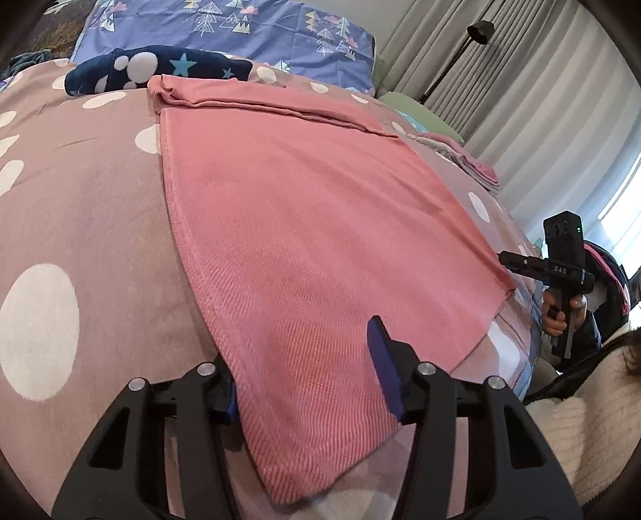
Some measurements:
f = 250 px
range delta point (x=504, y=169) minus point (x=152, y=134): 79 centimetres
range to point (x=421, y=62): 107 centimetres
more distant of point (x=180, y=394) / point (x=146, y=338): point (x=146, y=338)
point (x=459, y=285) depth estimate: 20 centimetres
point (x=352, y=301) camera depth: 14 centimetres
